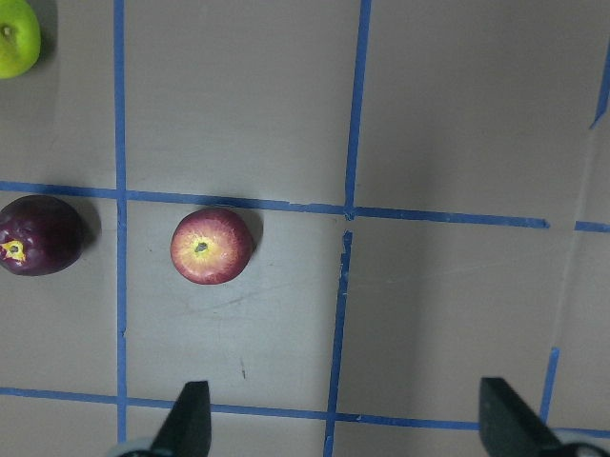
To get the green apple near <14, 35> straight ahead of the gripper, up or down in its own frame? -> up
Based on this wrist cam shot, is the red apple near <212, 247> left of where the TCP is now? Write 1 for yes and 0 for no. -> 1
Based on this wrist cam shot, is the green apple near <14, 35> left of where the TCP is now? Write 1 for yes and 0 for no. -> 1
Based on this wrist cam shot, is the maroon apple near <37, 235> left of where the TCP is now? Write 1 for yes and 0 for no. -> 1
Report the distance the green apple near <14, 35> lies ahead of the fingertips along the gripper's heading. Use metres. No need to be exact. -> approximately 0.26 m
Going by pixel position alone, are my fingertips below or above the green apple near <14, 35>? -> below
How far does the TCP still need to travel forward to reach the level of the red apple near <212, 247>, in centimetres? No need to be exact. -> approximately 25 cm
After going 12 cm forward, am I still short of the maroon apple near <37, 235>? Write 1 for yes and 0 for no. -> 1
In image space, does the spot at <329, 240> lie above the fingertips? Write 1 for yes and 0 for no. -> 1
